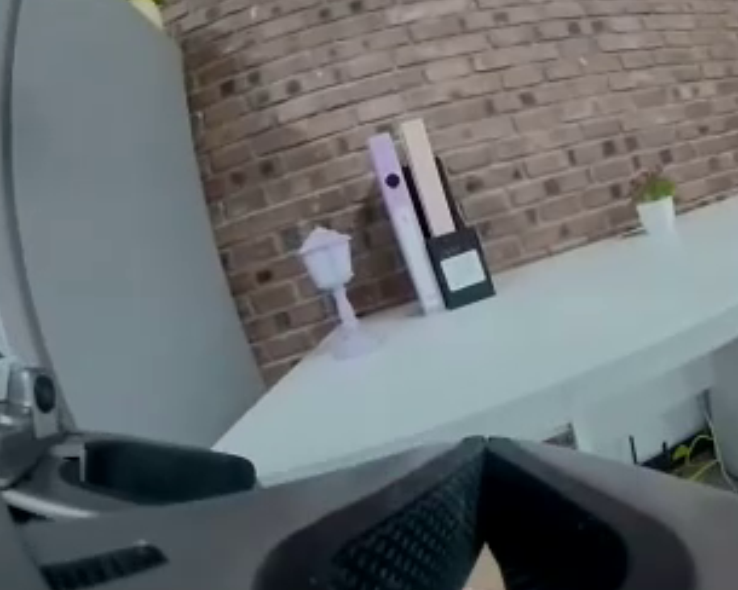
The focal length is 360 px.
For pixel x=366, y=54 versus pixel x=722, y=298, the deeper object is pixel x=366, y=54.
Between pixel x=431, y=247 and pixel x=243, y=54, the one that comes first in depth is pixel x=431, y=247.
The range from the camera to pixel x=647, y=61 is 69.9 cm.
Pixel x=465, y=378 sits 31.9 cm from the camera.
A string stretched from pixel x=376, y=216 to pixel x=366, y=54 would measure 40.7 cm.
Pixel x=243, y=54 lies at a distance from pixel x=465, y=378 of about 96.5 cm.
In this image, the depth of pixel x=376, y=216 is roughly 86.1 cm.
